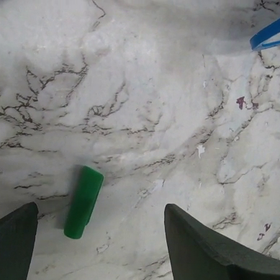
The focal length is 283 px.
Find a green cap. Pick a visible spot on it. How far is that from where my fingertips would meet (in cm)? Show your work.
Where the fingertips would meet: pixel (99, 209), depth: about 14.9 cm
Green cap: pixel (84, 201), depth: about 15.6 cm
Ahead = object depth - fingertip depth = 15.6 - 14.9 = 0.7 cm
Right of the fingertips: about -0.9 cm
Down from the fingertips: about -0.4 cm
Total distance = sqrt(ahead^2 + right^2 + down^2) = sqrt(0.7^2 + (-0.9)^2 + (-0.4)^2) = 1.2 cm
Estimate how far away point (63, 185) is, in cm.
15.6
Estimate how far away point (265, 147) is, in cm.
23.0
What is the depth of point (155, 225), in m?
0.199
